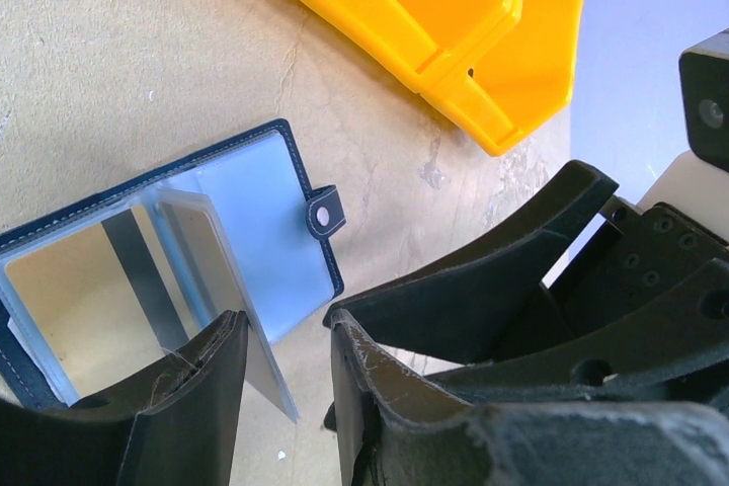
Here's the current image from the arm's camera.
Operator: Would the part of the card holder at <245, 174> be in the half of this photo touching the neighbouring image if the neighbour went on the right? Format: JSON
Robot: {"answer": "no"}
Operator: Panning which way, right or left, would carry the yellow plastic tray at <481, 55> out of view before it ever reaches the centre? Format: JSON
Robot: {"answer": "left"}
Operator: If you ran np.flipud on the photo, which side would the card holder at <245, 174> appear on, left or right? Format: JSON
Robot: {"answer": "left"}
